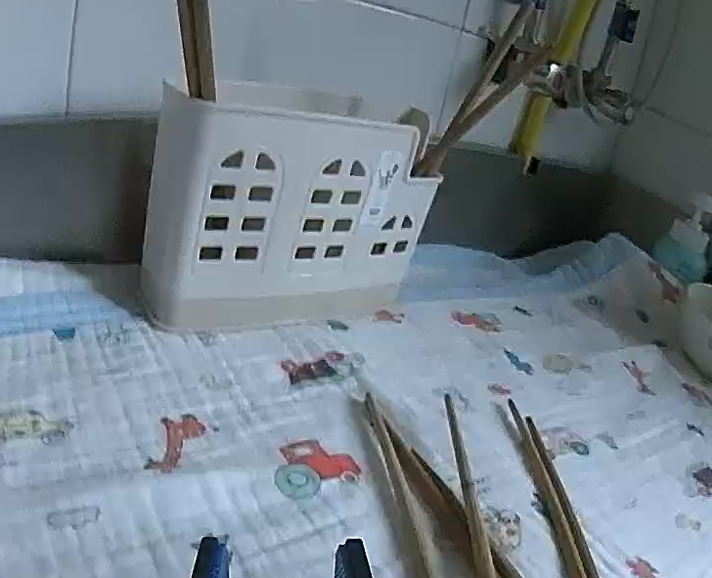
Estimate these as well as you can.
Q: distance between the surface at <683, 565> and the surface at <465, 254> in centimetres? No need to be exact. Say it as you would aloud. thirty-eight centimetres
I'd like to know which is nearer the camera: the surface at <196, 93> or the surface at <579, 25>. the surface at <196, 93>
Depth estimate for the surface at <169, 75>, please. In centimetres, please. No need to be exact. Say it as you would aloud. thirty-nine centimetres
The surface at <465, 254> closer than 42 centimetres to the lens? nope
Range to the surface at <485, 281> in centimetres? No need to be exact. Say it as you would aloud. fifty-seven centimetres
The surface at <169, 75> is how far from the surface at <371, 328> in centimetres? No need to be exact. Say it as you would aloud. twenty-three centimetres
